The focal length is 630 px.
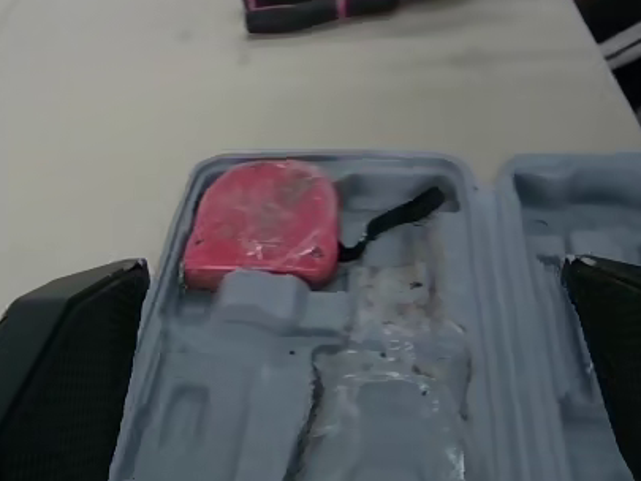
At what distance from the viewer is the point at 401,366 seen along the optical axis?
0.689 feet

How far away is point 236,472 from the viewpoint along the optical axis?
0.188 metres

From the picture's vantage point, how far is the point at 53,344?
0.067m

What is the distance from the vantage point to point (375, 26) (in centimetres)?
38.6

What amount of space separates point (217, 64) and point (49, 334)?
0.332 metres

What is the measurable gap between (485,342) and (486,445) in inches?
1.44

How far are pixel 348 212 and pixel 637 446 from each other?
0.185 meters

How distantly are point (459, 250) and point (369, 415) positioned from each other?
0.077 m

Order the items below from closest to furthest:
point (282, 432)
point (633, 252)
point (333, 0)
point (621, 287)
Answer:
point (621, 287)
point (282, 432)
point (633, 252)
point (333, 0)

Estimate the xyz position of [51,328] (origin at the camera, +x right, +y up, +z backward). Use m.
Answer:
(-0.030, -0.010, -0.069)

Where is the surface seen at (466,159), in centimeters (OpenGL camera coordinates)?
(6.7, 3.8, -28.9)

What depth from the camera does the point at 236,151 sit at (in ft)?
1.023

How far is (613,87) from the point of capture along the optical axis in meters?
0.321

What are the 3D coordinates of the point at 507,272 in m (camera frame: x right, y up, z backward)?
(0.069, -0.012, -0.232)

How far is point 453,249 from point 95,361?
0.183m

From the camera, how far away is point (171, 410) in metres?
0.203

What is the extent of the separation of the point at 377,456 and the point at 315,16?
28.6 centimetres

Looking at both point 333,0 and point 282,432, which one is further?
point 333,0

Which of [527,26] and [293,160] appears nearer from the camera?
[293,160]

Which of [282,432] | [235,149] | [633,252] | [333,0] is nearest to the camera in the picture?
[282,432]

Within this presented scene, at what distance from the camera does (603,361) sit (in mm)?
94

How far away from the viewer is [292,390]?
0.204m

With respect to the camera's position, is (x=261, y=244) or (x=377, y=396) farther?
(x=261, y=244)
